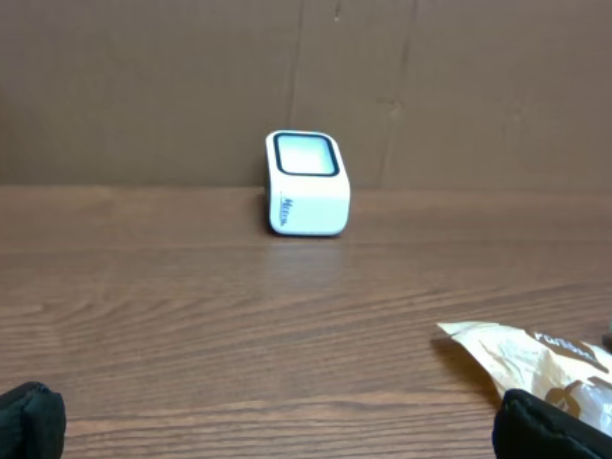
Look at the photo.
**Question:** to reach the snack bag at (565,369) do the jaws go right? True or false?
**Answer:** True.

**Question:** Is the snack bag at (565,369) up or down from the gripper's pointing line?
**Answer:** Down.

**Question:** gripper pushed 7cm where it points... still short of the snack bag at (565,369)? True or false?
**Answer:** True.

